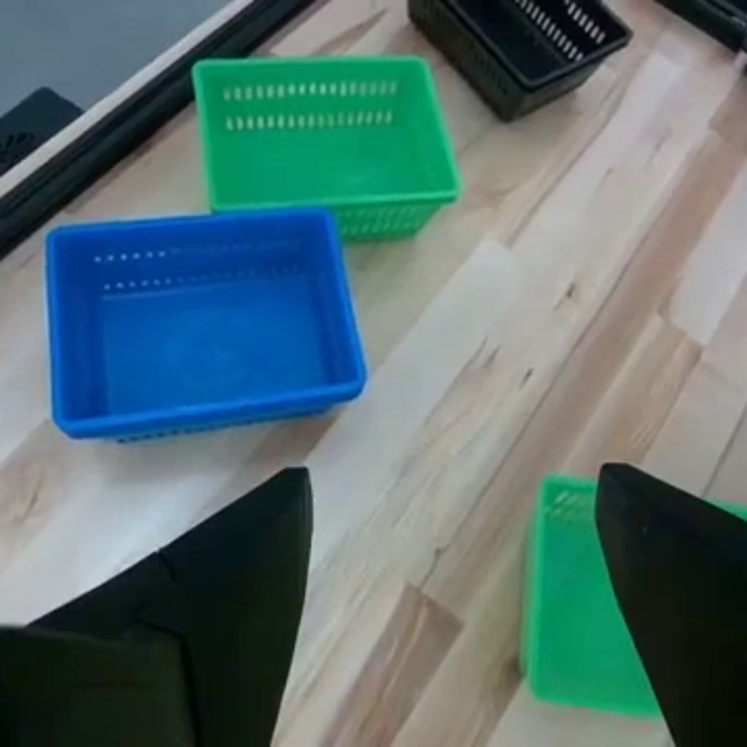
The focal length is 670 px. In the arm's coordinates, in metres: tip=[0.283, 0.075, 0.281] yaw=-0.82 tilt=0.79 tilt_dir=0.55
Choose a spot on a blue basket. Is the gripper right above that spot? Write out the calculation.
Blue basket: at (204, 320)
Spot straight below the gripper: (311, 625)
Offset right in the picture ≈ -0.076 m
Offset up in the picture ≈ 0.175 m
Picture right, in the arm's axes = (cos(yaw), sin(yaw)) = (cos(-0.82), sin(-0.82)) = (0.682, -0.731)
Picture up, in the arm's axes = (-sin(yaw), cos(yaw)) = (0.731, 0.682)
Move = offset right · picture right + offset up · picture up = -0.076 · (0.682, -0.731) + 0.175 · (0.731, 0.682) = (0.076, 0.175) m
Target = tip + move = (0.283, 0.075) + (0.076, 0.175) = (0.359, 0.250) m
Length of the move = √(0.076² + 0.175²) = 0.191 m
Lined up (within 0.02 m)? 0.191 ≥ 0.02, so no
